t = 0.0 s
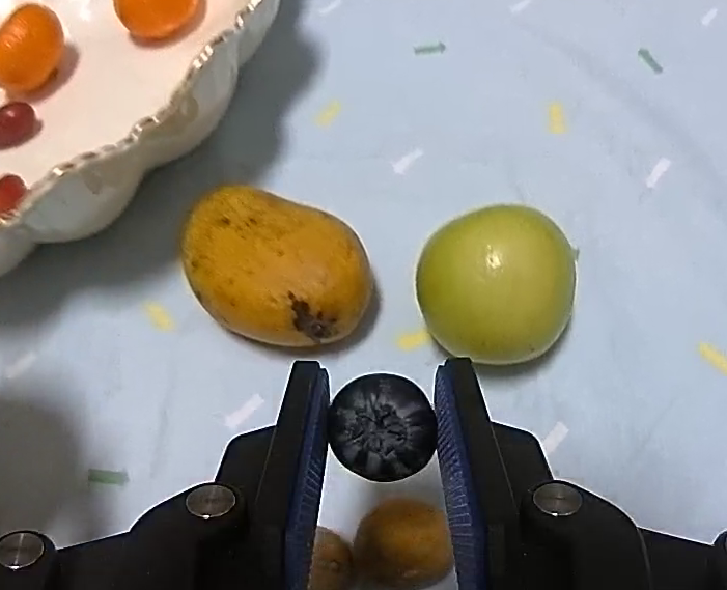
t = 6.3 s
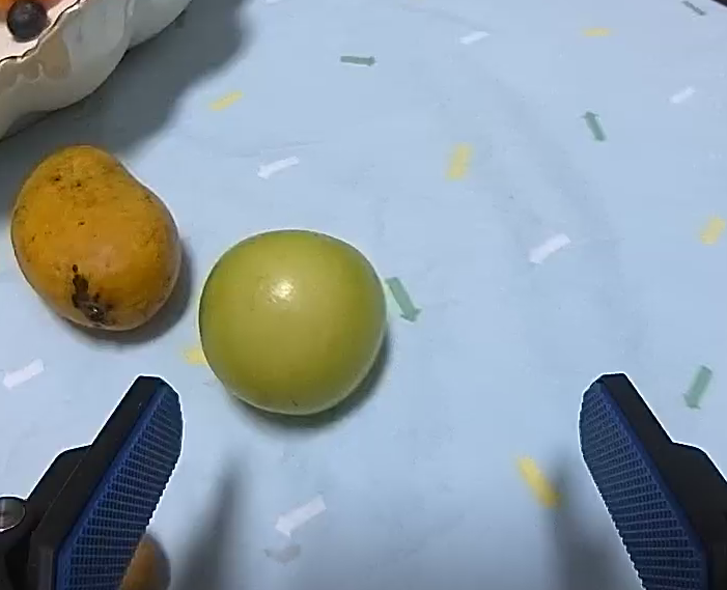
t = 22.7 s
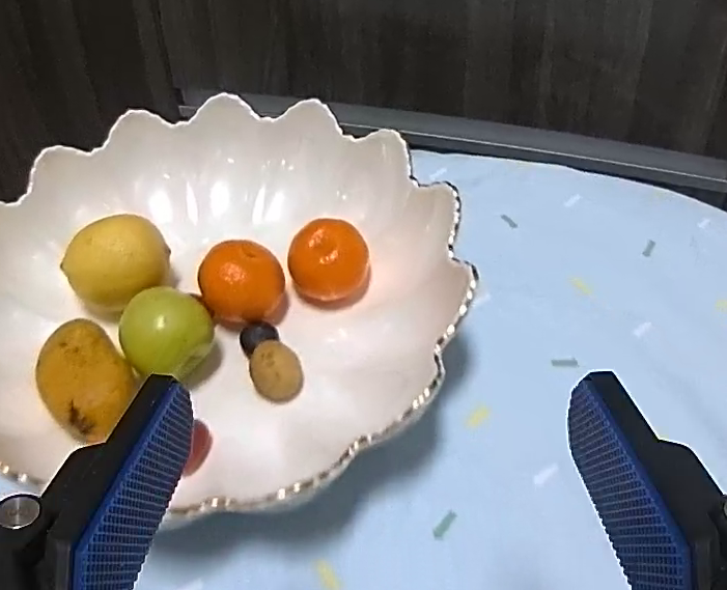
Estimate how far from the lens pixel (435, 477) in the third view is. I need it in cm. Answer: 29.2 cm
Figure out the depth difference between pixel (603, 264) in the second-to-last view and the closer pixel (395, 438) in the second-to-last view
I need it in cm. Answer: 2.7 cm
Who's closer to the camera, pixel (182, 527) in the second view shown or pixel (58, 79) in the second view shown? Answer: pixel (182, 527) in the second view shown
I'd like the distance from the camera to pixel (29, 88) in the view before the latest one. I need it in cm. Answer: 18.5 cm
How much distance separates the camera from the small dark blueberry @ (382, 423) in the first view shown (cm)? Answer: 10.9 cm
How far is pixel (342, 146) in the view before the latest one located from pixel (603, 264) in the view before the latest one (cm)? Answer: 10.0 cm
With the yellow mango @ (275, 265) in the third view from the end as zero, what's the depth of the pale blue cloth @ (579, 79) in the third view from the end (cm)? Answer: 6.1 cm
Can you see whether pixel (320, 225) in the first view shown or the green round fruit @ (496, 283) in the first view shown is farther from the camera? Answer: pixel (320, 225) in the first view shown
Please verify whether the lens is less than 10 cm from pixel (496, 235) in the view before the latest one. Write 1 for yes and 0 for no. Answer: 0
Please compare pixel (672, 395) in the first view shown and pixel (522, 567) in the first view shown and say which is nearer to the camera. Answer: pixel (522, 567) in the first view shown
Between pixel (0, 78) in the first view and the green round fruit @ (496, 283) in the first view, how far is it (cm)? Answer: 26.1 cm
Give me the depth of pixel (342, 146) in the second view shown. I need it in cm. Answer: 22.5 cm
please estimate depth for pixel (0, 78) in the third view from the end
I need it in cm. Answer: 27.0 cm
